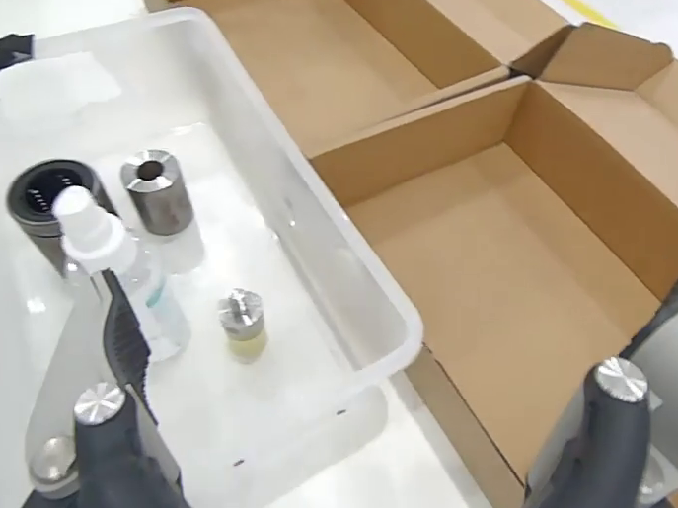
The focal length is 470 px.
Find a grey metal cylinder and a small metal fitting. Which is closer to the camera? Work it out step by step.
Grey metal cylinder: at (158, 193), depth ≈ 30.9 cm
Small metal fitting: at (242, 321), depth ≈ 26.9 cm
Depths: 26.9 < 30.9
Closer to the camera: small metal fitting
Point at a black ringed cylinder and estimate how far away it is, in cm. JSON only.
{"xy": [42, 201], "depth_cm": 29.0}
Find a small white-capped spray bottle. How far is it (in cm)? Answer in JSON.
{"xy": [107, 253], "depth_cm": 20.5}
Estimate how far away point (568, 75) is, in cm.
40.7
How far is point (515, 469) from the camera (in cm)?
27.6
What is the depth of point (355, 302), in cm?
26.8
